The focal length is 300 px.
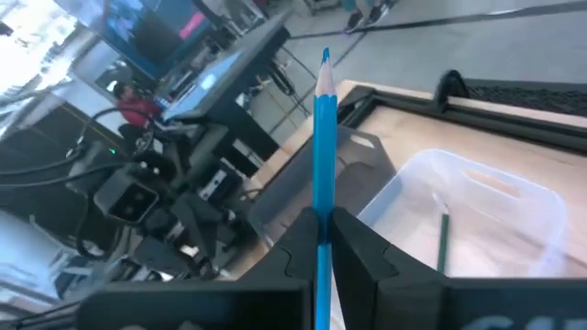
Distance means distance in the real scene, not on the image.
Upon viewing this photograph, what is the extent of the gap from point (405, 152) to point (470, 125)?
0.089 meters

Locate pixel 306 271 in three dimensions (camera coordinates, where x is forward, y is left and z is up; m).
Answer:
(0.062, -0.003, -0.022)

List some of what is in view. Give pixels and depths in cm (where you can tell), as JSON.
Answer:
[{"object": "blue pencil", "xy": [323, 137], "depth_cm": 9.8}, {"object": "clear bin", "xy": [477, 211]}]

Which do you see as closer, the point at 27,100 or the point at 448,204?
the point at 448,204

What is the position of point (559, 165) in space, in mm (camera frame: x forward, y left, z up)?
(293, -263, 2)

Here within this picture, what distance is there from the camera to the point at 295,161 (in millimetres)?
517

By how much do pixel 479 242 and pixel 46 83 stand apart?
4414 mm

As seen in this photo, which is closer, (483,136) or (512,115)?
(512,115)

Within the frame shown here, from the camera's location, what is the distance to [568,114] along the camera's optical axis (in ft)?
1.040

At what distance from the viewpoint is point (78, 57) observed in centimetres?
343.1

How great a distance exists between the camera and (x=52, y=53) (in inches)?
132.18

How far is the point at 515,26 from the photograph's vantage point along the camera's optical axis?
5.805 feet

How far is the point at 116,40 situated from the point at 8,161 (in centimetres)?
314.8

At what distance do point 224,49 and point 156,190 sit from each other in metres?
0.994

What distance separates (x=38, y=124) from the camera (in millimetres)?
3298

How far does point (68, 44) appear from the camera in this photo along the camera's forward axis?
3430 mm

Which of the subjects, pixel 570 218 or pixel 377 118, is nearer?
pixel 570 218

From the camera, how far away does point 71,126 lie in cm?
348.8
